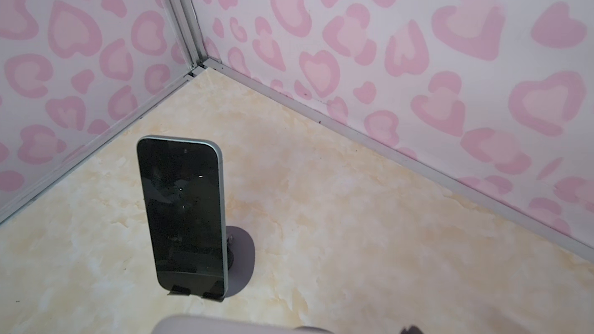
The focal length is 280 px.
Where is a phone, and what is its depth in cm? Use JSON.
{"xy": [179, 163], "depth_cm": 22.7}
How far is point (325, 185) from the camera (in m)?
0.384
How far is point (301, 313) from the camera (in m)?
0.301
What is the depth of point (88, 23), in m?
0.428
